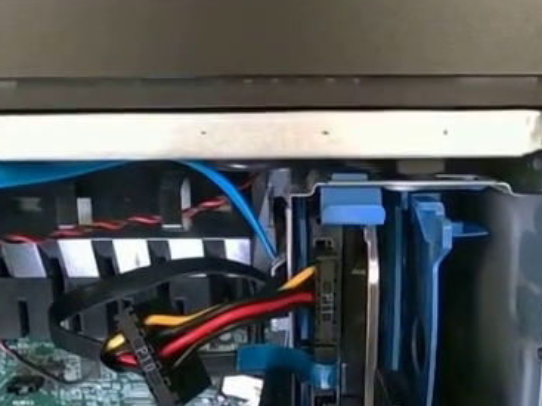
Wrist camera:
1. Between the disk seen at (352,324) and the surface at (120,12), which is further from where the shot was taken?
The disk seen at (352,324).
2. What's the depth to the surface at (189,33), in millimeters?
About 134 mm.
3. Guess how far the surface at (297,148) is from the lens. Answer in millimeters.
About 138 mm.
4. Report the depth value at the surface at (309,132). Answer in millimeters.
About 137 mm.
